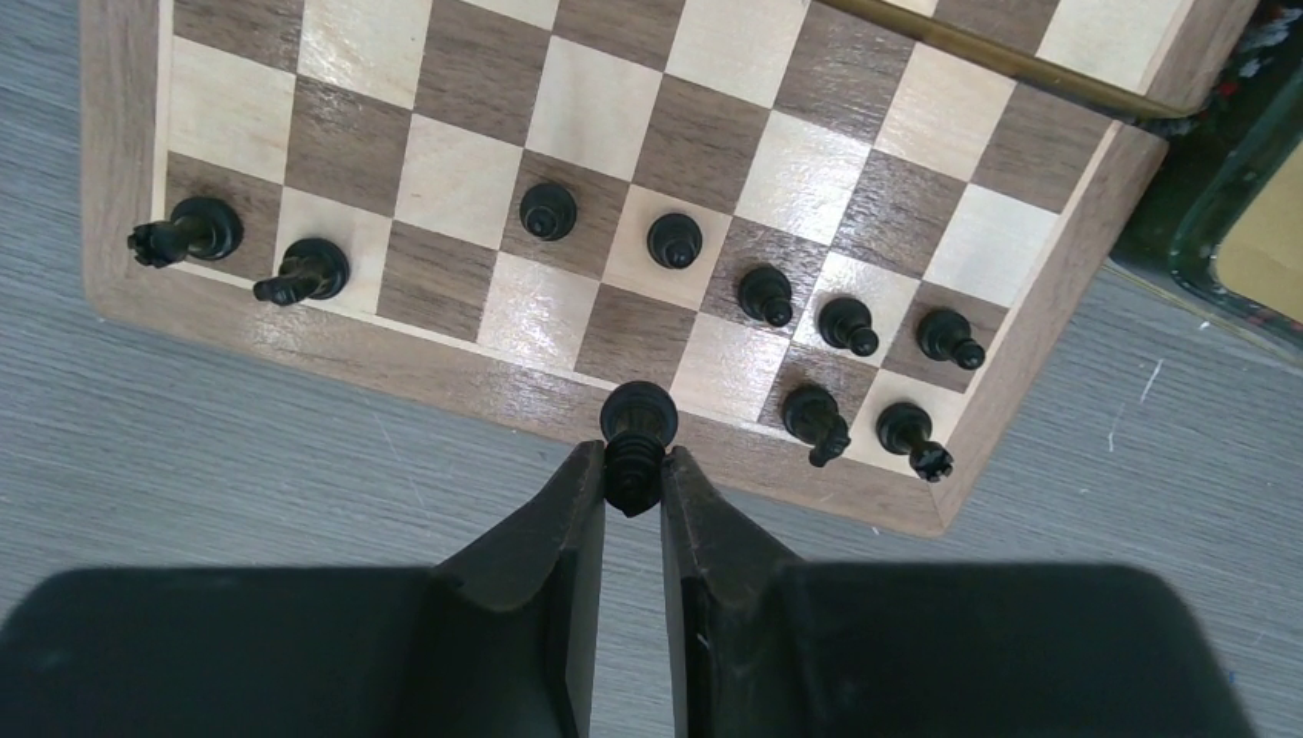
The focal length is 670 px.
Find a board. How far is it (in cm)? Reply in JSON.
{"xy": [865, 165], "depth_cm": 18.6}
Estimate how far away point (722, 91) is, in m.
0.18
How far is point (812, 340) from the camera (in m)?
0.20
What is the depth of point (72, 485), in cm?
24.5
